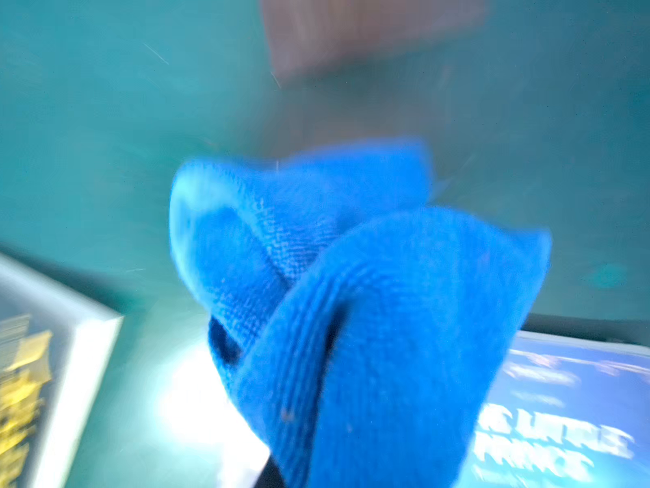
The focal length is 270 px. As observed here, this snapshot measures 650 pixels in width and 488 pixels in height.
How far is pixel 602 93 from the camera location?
0.596ft

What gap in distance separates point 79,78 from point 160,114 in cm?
7.0

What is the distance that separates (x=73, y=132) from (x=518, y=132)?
0.319m

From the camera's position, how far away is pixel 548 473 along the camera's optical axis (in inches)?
7.57

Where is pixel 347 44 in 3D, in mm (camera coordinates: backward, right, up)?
(-185, 15, 127)

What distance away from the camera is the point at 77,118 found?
0.643ft

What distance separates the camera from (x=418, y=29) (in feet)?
0.599

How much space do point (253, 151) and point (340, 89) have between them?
0.073m

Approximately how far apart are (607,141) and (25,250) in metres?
0.423

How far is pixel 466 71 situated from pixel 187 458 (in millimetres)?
329

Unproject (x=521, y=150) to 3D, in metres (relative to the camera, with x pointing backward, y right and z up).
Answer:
(-0.186, 0.130, 0.057)

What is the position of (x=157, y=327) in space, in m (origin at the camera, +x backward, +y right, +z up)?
(-0.203, -0.127, -0.059)

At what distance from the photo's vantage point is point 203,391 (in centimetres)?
20.4

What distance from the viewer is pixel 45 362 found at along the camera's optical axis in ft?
0.618

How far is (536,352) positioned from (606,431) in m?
0.065

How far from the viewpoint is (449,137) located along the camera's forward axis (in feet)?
0.613

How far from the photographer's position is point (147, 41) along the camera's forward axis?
191mm

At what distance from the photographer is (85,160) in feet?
0.648
